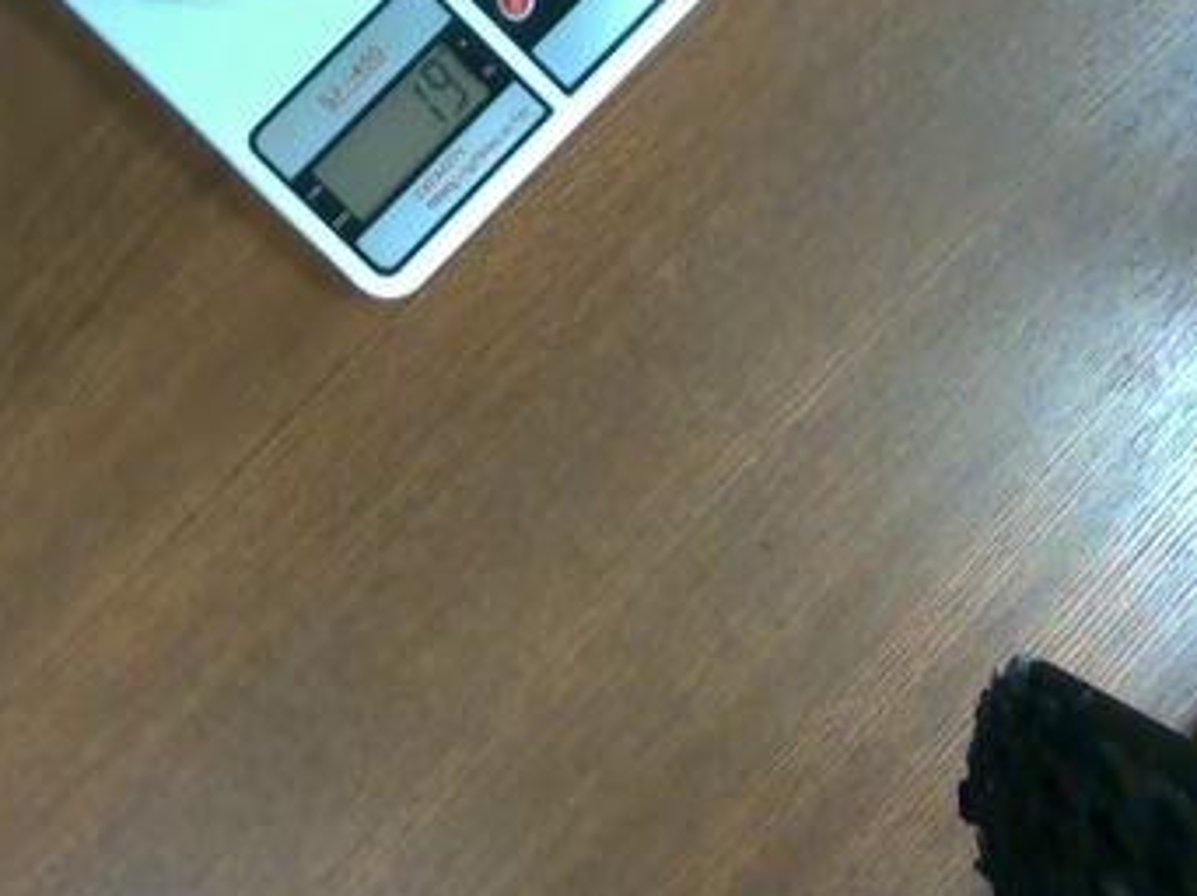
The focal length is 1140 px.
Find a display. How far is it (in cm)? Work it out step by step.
Location: (435, 96)
Edges: (336, 196), (463, 70)
Apparent size = sqrt((463 - 336)^2 + (196 - 70)^2) = 179 px
Physical size ≈ 5.0 cm
Depth = focal length * physical size / apparent size = 1140 * 5.0 / 179 = 31.8 cm
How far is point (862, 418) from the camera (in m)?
0.330
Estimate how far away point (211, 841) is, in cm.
31.4
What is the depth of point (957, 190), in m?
0.337
